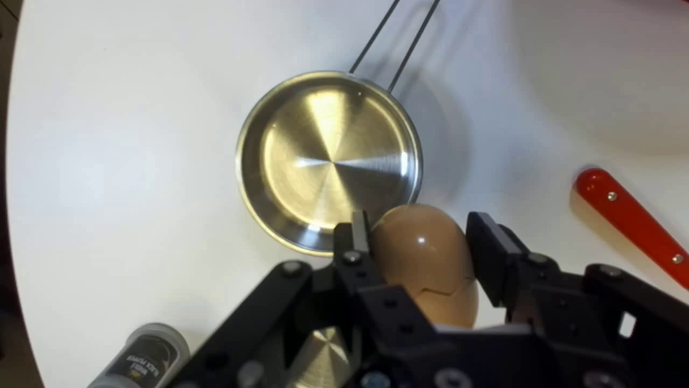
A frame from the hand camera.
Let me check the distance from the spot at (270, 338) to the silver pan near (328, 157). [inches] ~5.8 in
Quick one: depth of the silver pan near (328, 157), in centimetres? Somewhere near 22.8 cm.
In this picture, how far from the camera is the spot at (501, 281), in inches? 5.4 in or so.
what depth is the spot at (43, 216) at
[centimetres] Looks like 28.0 cm.
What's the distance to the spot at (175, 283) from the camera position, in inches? That's 10.8 in.
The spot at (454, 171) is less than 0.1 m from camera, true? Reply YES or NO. NO.
